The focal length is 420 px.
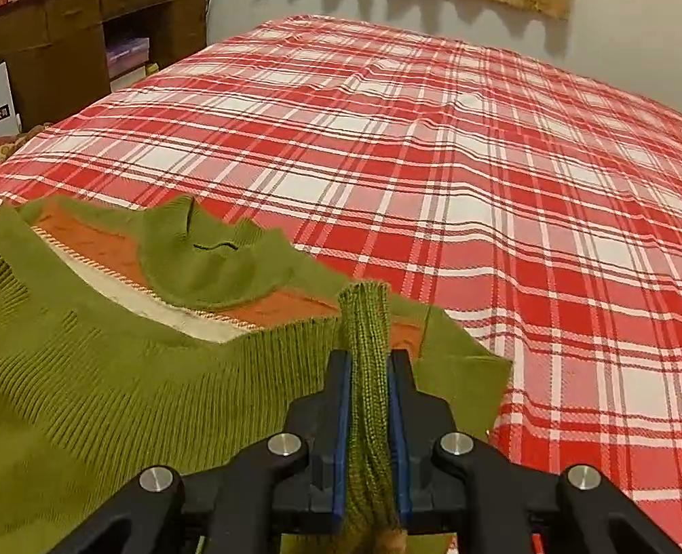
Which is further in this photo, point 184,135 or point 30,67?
point 30,67

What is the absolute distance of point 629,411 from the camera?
0.757 ft

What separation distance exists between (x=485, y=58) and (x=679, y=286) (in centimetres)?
79.0

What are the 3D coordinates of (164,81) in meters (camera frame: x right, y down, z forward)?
(-0.304, -0.326, 0.606)

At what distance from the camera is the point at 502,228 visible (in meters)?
0.37

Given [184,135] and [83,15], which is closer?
[184,135]

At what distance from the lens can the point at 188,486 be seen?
69mm

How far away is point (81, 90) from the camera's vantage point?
4.400ft

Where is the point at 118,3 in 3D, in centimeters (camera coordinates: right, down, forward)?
(-98.4, -115.3, 131.7)

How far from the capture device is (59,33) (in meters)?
1.10

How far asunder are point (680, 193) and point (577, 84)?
0.54 meters

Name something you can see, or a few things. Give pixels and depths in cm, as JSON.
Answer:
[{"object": "green knit sweater", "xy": [54, 398], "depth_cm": 17.6}, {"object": "dark wooden desk", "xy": [74, 32], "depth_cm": 116.5}]

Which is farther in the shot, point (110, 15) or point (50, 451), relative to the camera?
point (110, 15)

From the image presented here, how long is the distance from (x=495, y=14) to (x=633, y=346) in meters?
1.90

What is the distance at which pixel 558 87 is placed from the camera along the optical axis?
796mm

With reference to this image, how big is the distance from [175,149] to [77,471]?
0.37 m

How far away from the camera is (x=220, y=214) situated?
0.35 meters

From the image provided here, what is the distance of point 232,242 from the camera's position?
0.32m
